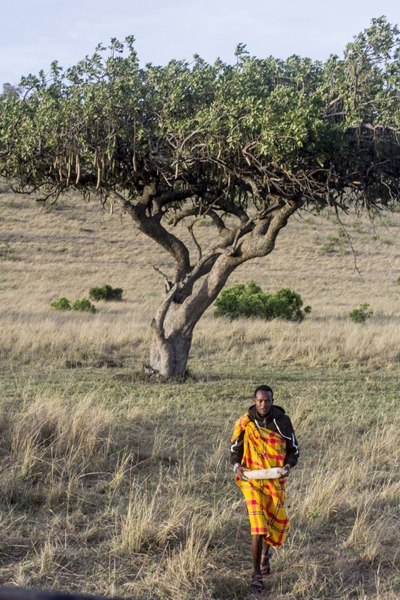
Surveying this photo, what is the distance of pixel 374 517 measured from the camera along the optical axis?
576 cm

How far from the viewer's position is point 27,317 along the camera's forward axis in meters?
19.3

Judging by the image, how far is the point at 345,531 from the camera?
5555 millimetres

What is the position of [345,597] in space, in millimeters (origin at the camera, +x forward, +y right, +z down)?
(4438, 947, 1932)

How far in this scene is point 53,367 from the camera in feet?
42.0

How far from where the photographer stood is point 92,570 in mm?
4684

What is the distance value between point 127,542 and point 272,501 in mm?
1127

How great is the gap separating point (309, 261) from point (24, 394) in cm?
3843

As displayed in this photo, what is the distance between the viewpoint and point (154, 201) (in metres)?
12.2

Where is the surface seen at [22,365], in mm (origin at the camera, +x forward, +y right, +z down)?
(12914, -3346, 1245)

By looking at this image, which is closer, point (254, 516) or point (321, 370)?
point (254, 516)

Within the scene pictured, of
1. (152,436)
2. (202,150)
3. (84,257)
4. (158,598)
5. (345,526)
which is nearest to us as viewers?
(158,598)

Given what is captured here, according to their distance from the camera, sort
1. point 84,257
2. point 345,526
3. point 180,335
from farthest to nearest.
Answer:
1. point 84,257
2. point 180,335
3. point 345,526

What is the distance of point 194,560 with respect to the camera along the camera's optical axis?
15.3ft

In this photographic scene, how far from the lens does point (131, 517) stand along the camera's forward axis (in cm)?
521

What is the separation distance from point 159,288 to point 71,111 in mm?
24722

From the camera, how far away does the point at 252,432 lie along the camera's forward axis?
4754mm

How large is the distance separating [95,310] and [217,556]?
63.6 feet

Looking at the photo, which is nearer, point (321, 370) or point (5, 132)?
point (5, 132)

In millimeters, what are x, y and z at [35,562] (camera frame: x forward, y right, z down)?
(4684, -1128, 1795)

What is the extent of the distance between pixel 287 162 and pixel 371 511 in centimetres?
558

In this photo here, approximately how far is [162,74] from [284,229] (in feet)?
153

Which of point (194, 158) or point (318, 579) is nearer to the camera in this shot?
point (318, 579)
